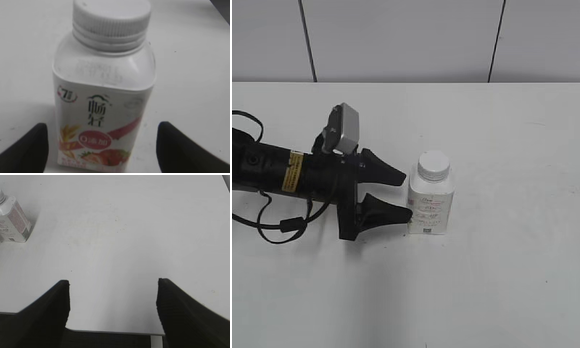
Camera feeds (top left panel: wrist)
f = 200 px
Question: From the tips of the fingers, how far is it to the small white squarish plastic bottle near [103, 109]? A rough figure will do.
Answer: Approximately 2 cm

